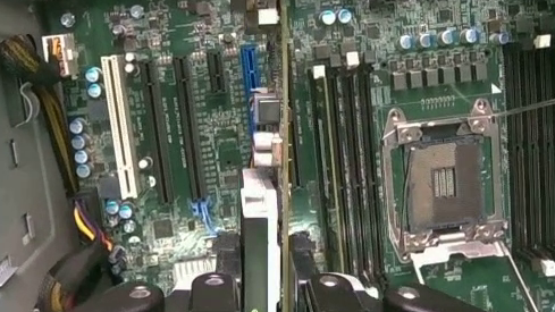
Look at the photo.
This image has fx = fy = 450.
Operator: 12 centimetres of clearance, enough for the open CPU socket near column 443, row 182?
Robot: Yep.
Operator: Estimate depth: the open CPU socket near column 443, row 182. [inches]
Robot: 11.4
